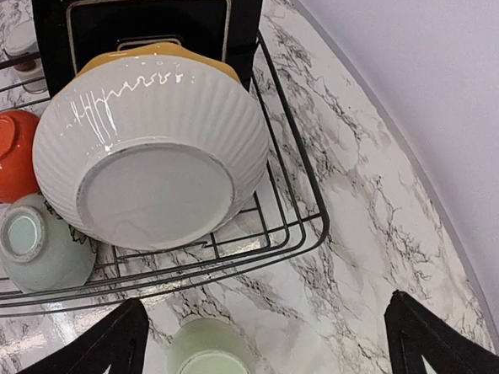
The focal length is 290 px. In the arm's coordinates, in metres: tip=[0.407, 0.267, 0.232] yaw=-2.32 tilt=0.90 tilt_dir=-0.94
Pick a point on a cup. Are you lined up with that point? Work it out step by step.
Cup: pixel (206, 346)
Where the gripper would land if lowered straight down: (216, 298)
Offset right in the image ~ -0.015 m
Offset up in the image ~ -0.036 m
Image right, in the arm's axes = (cos(yaw), sin(yaw)) = (cos(-2.32), sin(-2.32)) = (-0.681, -0.732)
Image up, in the arm's axes = (-sin(yaw), cos(yaw)) = (0.732, -0.681)
Move = offset right * image right + offset up * image up = -0.015 * (-0.681, -0.732) + (-0.036) * (0.732, -0.681) = (-0.016, 0.035) m
Goal = tip + move = (0.407, 0.267) + (-0.016, 0.035) = (0.391, 0.302) m
Length of the move = sqrt((-0.016)**2 + 0.035**2) = 0.038 m
Lined up (within 0.02 m)? 0.038 >= 0.02, so no
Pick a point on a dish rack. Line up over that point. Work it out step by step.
Dish rack: pixel (281, 224)
Where the gripper would land if lowered straight down: (216, 298)
Offset right in the image ~ 0.073 m
Offset up in the image ~ 0.087 m
Image right, in the arm's axes = (cos(yaw), sin(yaw)) = (cos(-2.32), sin(-2.32)) = (-0.681, -0.732)
Image up, in the arm's axes = (-sin(yaw), cos(yaw)) = (0.732, -0.681)
Move = offset right * image right + offset up * image up = 0.073 * (-0.681, -0.732) + 0.087 * (0.732, -0.681) = (0.014, -0.113) m
Goal = tip + move = (0.407, 0.267) + (0.014, -0.113) = (0.421, 0.154) m
Length of the move = sqrt(0.014**2 + (-0.113)**2) = 0.114 m
Lined up to begin with (within 0.02 m)? 0.114 >= 0.02, so no
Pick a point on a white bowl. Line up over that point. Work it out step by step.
White bowl: pixel (150, 146)
Where the gripper would land if lowered straight down: (216, 298)
Offset right in the image ~ -0.059 m
Offset up in the image ~ 0.090 m
Image right, in the arm's axes = (cos(yaw), sin(yaw)) = (cos(-2.32), sin(-2.32)) = (-0.681, -0.732)
Image up, in the arm's axes = (-sin(yaw), cos(yaw)) = (0.732, -0.681)
Move = offset right * image right + offset up * image up = -0.059 * (-0.681, -0.732) + 0.090 * (0.732, -0.681) = (0.106, -0.018) m
Goal = tip + move = (0.407, 0.267) + (0.106, -0.018) = (0.513, 0.249) m
Length of the move = sqrt(0.106**2 + (-0.018)**2) = 0.108 m
Lined up to begin with (within 0.02 m)? 0.108 >= 0.02, so no
